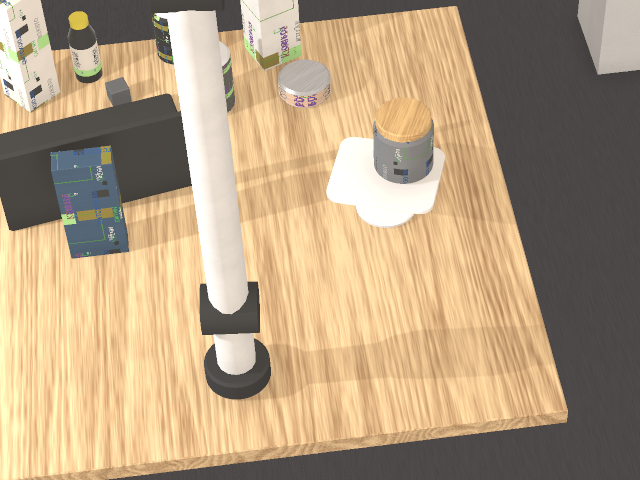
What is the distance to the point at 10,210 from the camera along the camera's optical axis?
242.3 centimetres

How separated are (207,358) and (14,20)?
64.1 cm

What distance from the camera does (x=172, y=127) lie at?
2.372 meters

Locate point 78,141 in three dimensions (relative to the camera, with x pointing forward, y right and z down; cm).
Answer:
(232.8, -34.3, -14.0)

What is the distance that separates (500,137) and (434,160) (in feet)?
3.948

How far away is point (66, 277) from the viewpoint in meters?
2.409

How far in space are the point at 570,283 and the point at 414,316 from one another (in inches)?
41.85

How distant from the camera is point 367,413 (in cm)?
222.5

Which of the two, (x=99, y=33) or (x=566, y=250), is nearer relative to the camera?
(x=566, y=250)

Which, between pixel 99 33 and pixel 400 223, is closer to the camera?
pixel 400 223

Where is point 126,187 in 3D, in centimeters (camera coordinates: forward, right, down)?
(246.8, -29.2, -7.9)

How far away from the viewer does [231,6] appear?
12.946ft

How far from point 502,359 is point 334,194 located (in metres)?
0.351

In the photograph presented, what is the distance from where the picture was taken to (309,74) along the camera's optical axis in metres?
2.628

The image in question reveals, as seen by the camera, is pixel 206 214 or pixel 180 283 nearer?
pixel 206 214

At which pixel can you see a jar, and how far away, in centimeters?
(403, 140), 233.8 centimeters

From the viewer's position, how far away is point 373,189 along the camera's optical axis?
240.3 cm

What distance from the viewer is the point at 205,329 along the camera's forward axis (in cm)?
214.6

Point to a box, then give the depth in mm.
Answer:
(90, 201), 2347 mm
